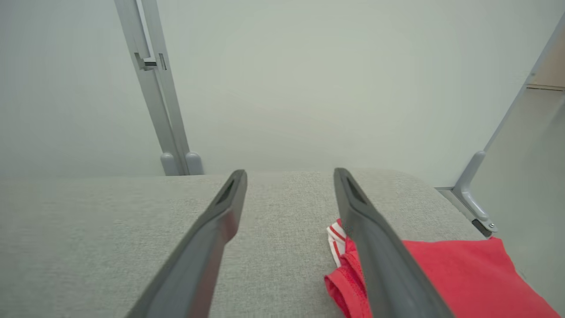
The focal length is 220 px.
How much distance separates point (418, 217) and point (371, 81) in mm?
379

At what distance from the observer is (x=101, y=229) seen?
0.245 metres

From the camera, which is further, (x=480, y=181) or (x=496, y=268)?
(x=480, y=181)

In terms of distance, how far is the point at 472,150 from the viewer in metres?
0.709

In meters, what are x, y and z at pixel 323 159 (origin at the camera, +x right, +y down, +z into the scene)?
(0.126, 0.004, 0.676)

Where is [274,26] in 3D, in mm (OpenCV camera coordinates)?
(-19, -284, 467)

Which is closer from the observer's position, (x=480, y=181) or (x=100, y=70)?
(x=100, y=70)

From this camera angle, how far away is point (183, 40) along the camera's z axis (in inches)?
18.33

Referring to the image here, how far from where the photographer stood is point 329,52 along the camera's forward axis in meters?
0.507

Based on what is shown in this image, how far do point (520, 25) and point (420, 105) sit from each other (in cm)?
29.1

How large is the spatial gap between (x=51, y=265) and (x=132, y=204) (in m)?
0.098

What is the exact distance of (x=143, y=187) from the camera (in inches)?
12.53

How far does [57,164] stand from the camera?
1.962 ft

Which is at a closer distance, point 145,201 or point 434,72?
point 145,201

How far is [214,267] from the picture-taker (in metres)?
0.069

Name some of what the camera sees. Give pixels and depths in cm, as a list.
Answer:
- garment [463, 269]: 19.8 cm

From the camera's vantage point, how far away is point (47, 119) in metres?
0.526

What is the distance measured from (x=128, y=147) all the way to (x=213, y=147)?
0.232m
